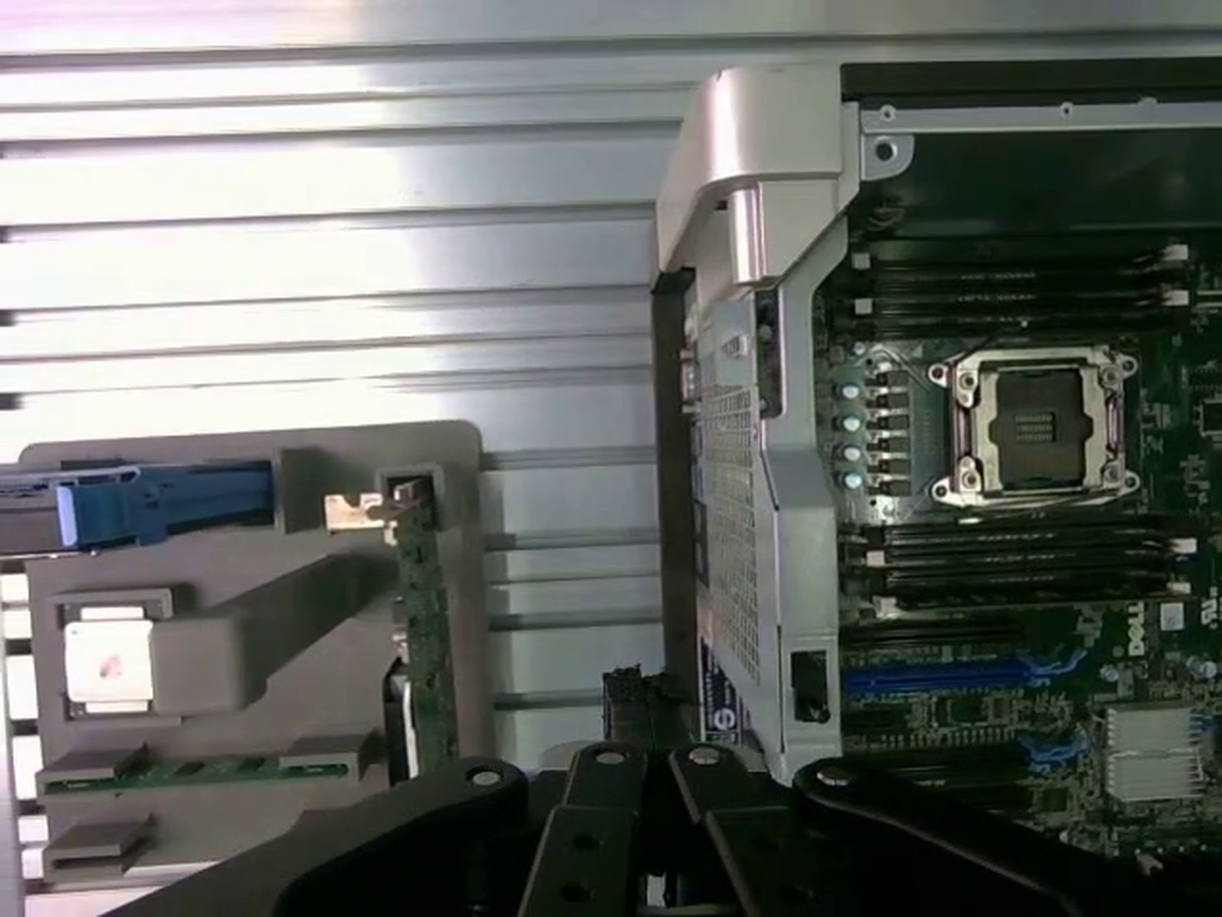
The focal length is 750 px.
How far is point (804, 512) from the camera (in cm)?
20.3
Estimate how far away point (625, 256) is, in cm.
36.6
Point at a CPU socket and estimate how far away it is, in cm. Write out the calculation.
Location: (1037, 415)
Endpoints: (952, 428), (1122, 425)
Size in pixels = sqrt((1122 - 952)^2 + (428 - 425)^2) = 170 px
Physical size: about 8.3 cm
Depth = focal length * physical size / size in pixels = 750 * 8.3 / 170 = 36.6 cm
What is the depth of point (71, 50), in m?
0.357
